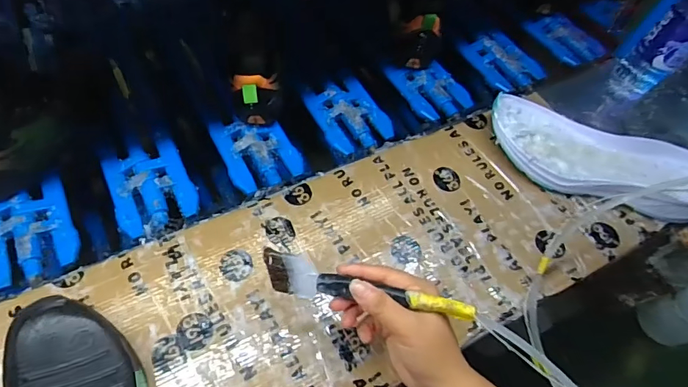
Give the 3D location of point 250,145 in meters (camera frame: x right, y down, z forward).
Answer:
(-0.123, -0.063, 0.588)

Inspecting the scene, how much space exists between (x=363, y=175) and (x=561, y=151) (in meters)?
0.255

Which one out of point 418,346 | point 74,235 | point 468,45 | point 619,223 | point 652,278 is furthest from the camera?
point 468,45

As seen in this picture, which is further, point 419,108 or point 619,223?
point 419,108

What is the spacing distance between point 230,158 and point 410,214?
0.237 meters

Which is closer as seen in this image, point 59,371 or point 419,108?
point 59,371

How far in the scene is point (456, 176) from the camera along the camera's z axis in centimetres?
57.2

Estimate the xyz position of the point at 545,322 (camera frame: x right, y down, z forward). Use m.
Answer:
(0.453, 0.291, 1.095)

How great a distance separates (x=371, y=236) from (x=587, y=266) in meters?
0.247

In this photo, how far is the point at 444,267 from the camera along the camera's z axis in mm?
511

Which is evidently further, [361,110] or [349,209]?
[361,110]

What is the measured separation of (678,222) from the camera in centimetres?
59.3

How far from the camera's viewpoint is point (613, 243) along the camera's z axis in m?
0.567

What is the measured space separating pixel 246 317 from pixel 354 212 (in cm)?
16.4

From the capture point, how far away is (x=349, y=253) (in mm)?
498

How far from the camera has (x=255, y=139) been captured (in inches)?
23.38

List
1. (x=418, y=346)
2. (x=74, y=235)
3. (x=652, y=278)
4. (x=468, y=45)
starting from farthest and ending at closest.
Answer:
(x=468, y=45)
(x=652, y=278)
(x=74, y=235)
(x=418, y=346)

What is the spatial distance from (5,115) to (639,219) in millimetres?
744

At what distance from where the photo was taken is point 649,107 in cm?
62.1

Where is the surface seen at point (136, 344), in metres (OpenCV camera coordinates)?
(-0.193, 0.140, 0.415)

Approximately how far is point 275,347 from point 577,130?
0.465 metres

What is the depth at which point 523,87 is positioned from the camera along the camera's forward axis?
0.734 metres

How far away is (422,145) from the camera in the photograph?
58.5 cm
